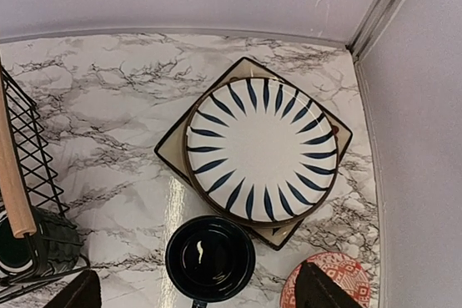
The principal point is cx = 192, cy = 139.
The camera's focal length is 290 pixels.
- How is the dark mug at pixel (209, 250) positioned relative to the gripper's fingertips? Answer with x, y, z in millimeters, where the camera axes are x right, y down, z forward.
= 21, 86, 247
